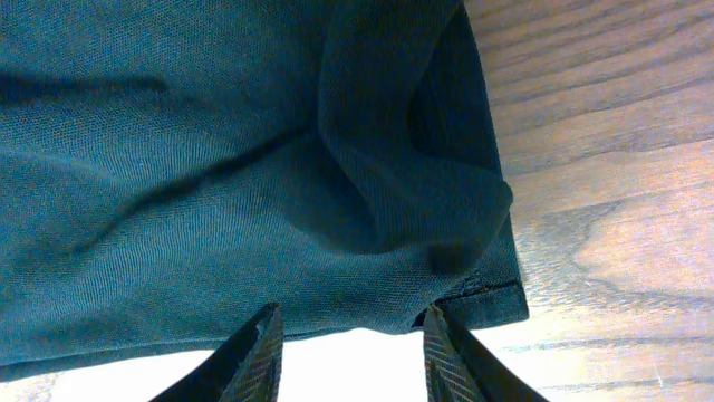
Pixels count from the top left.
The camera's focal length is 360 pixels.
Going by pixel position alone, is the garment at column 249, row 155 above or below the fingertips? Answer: above
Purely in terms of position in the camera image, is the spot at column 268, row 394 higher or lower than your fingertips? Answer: lower
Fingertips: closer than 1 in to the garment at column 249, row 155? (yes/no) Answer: no
